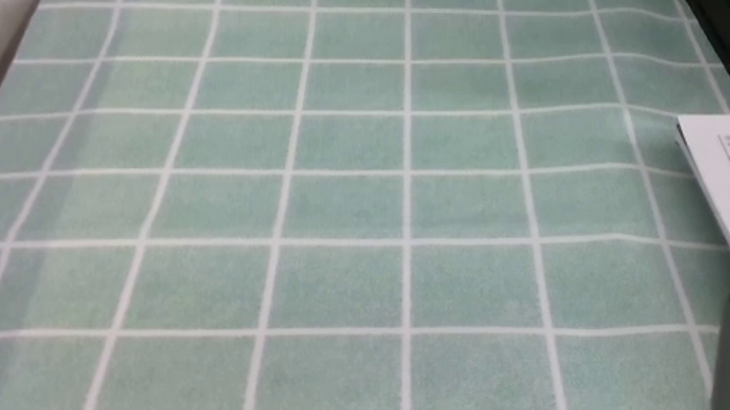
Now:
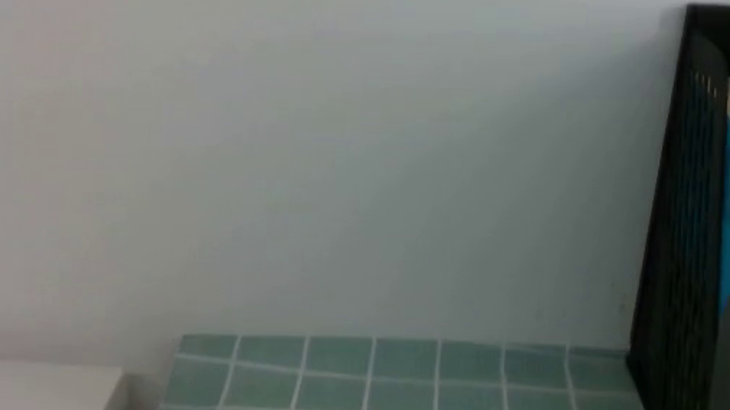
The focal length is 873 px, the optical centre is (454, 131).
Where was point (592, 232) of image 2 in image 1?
out of view
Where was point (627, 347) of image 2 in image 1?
out of view
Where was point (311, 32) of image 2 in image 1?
out of view
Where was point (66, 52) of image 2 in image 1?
out of view
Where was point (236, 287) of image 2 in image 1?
out of view
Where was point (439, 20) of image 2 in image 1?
out of view
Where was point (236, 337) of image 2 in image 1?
out of view
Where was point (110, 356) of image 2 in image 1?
out of view
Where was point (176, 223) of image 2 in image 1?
out of view
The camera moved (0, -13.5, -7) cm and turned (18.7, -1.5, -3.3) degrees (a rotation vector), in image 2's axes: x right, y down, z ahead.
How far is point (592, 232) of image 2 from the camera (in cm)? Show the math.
Match in image 1: out of view, so can't triangulate
Estimated depth ≈ 63.7 cm
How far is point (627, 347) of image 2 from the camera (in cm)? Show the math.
Match in image 1: out of view, so can't triangulate
Estimated depth ≈ 67.4 cm
